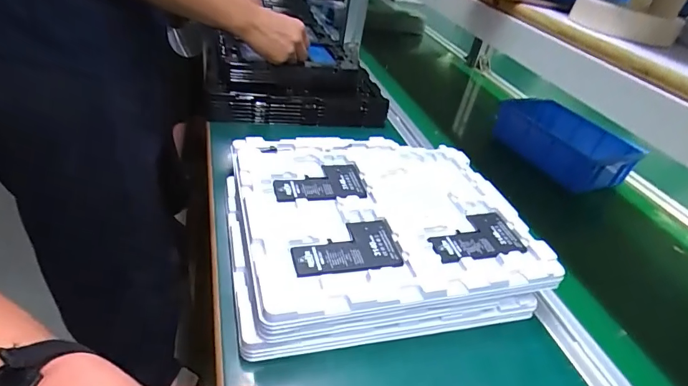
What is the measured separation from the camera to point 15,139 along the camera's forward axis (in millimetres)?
566

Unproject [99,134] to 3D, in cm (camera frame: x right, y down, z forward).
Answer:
(-32.1, -7.7, 54.2)

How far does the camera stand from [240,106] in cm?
59.8

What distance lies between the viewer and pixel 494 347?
372mm

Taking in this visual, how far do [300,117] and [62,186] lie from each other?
37.9 centimetres

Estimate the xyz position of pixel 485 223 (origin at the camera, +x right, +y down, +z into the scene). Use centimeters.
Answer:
(14.7, 3.1, 43.0)

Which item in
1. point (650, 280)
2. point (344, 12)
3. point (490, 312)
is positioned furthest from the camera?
point (344, 12)

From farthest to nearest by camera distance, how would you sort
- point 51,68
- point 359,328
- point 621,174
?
1. point 621,174
2. point 51,68
3. point 359,328

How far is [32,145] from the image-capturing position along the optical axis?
574mm

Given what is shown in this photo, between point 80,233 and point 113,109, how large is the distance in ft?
0.995

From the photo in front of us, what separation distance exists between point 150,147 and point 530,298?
1.609 ft

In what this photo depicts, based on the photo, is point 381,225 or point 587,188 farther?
point 587,188

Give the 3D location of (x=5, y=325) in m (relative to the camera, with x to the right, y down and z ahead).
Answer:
(-0.238, 0.093, 0.291)

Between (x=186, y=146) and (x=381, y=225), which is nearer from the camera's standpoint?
(x=381, y=225)

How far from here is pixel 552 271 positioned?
383 millimetres

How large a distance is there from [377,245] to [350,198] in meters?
0.067

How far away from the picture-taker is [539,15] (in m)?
0.425

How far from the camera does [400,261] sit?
0.365 metres

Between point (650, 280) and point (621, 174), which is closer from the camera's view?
point (650, 280)

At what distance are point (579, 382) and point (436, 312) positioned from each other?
0.137m

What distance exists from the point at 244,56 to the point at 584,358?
0.609 metres

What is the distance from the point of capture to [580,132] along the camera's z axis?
0.687 metres

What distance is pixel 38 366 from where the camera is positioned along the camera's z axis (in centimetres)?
24.4
